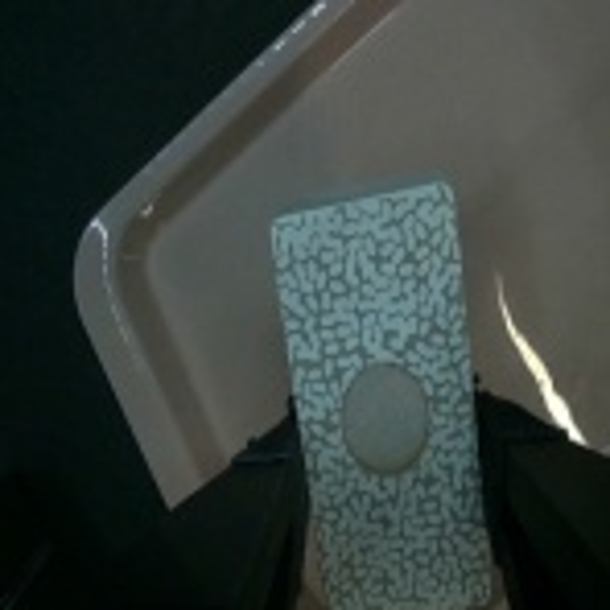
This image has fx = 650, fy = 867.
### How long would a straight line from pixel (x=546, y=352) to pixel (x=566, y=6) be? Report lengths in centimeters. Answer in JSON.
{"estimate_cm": 8.5}

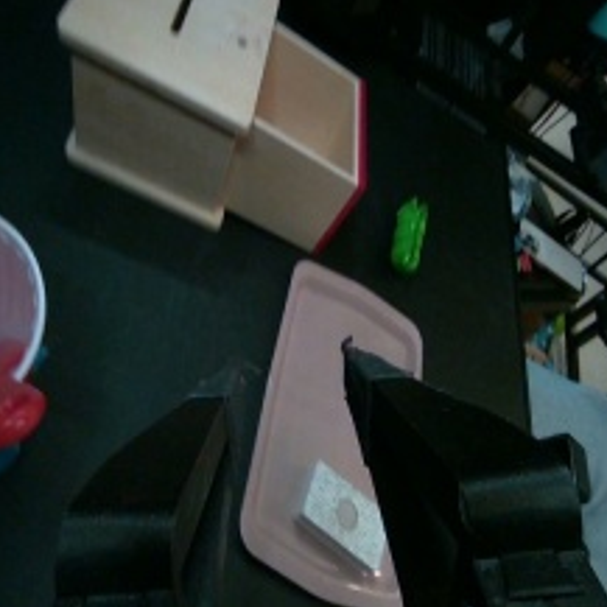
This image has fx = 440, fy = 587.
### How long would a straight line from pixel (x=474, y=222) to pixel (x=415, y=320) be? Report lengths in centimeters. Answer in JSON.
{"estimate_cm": 17.2}

